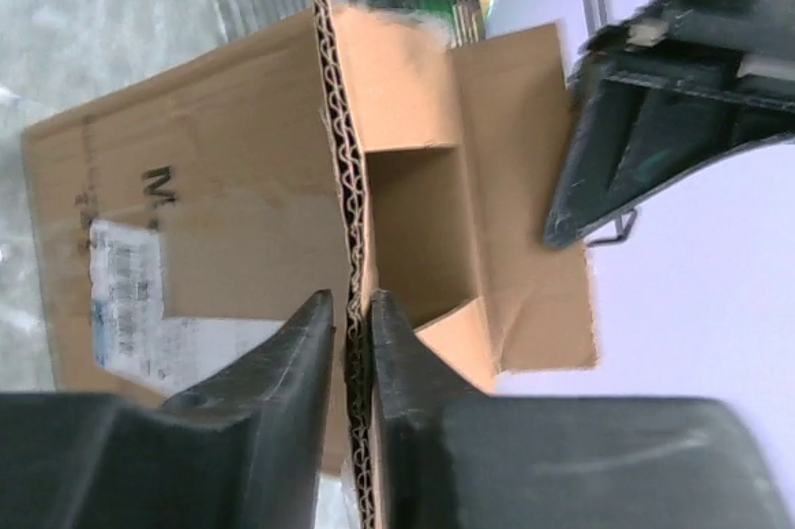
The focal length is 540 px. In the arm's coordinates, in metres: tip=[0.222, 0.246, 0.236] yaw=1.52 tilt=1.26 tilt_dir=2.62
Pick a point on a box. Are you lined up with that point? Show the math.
Box: pixel (348, 156)
Spot straight below the gripper: (11, 304)
Gap right in the picture ≈ -0.014 m (measured in the arm's xy plane; from this camera angle, the point appears right of the landing spot)
Gap up in the picture ≈ 0.036 m
Picture right, in the arm's axes = (cos(yaw), sin(yaw)) = (cos(1.52), sin(1.52)) = (0.051, 0.999)
Picture up, in the arm's axes = (-sin(yaw), cos(yaw)) = (-0.999, 0.051)
Move = gap right × picture right + gap up × picture up = -0.014 × (0.051, 0.999) + 0.036 × (-0.999, 0.051) = (-0.037, -0.012) m
New position = tip + move = (0.222, 0.246) + (-0.037, -0.012) = (0.185, 0.234) m
Distance to move = √((-0.037)² + (-0.012)²) = 0.039 m
Lined up (within 0.02 m)? 0.039 ≥ 0.02, so no
